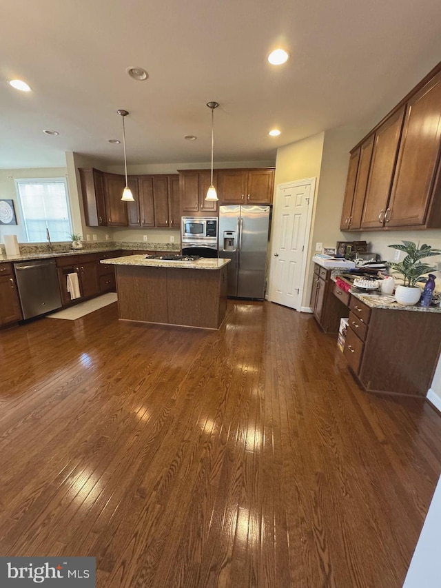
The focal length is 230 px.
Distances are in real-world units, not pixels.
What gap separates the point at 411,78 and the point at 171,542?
3928mm

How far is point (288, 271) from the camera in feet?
14.0

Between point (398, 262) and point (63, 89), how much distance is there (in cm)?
413

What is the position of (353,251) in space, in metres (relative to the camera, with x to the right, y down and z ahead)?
(1.89, -0.60, 3.32)

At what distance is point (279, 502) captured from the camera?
1.20 meters

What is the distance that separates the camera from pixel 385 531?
1.09 m

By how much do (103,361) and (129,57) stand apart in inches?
111

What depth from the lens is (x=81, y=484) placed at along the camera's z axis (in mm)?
1254

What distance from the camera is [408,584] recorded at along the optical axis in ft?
2.42

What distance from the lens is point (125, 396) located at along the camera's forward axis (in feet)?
6.35

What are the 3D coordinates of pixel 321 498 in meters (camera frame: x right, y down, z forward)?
(0.53, 1.07, 1.22)

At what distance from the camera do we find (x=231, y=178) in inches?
176

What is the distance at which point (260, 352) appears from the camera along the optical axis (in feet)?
8.81

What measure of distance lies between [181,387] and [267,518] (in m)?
1.12

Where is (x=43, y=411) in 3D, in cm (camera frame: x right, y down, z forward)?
(-133, 89, 175)

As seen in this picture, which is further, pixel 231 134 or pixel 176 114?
pixel 231 134

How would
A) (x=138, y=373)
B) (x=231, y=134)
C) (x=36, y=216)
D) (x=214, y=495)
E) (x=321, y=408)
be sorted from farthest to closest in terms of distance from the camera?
1. (x=36, y=216)
2. (x=231, y=134)
3. (x=138, y=373)
4. (x=321, y=408)
5. (x=214, y=495)

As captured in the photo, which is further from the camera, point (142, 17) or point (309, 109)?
point (309, 109)

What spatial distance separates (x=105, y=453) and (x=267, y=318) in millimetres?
2793

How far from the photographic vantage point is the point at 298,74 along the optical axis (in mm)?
2174

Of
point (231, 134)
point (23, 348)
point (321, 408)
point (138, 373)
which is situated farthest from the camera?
point (231, 134)

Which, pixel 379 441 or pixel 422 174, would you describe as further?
pixel 422 174

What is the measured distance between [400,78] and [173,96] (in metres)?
2.27
